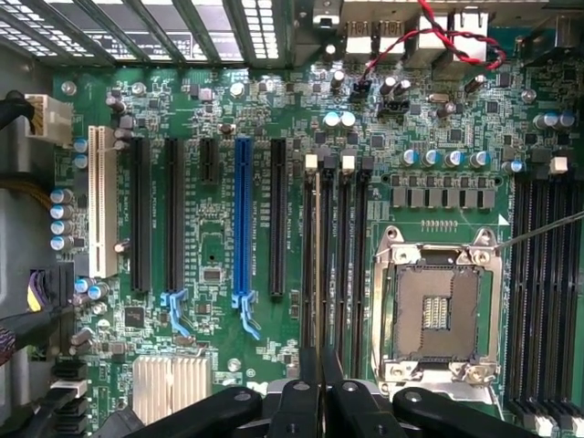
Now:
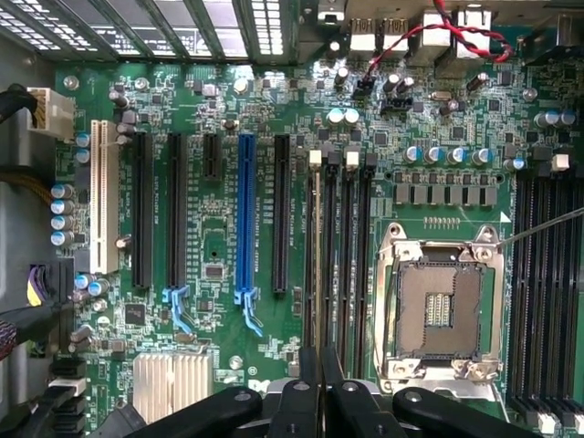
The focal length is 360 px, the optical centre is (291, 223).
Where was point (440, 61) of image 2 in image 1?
[437, 63]
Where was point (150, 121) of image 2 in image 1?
[147, 126]
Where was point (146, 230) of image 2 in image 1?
[144, 234]
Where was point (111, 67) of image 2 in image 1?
[109, 72]
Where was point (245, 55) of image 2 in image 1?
[241, 59]
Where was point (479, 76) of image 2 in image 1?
[477, 78]
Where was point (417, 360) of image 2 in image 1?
[414, 363]
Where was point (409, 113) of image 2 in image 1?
[406, 116]
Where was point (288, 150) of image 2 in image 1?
[285, 153]
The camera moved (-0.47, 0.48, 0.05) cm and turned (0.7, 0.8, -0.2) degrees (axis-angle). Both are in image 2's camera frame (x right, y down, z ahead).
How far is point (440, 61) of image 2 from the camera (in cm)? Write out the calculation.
In image 1: (437, 63)
Lens distortion: small
Corrected for the turn = (437, 63) rotated by (-0.7, -0.8, 0.2) degrees = (431, 70)
Parallax in x = 431 - 440 = -9 px, too small to triangulate
Estimated depth ≈ 20.2 cm
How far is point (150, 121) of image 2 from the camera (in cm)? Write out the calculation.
In image 1: (147, 126)
Lens distortion: small
Corrected for the turn = (147, 126) rotated by (-0.7, -0.8, 0.2) degrees = (142, 130)
Parallax in y = 130 - 121 = 9 px, too small to triangulate
Estimated depth ≈ 21.3 cm
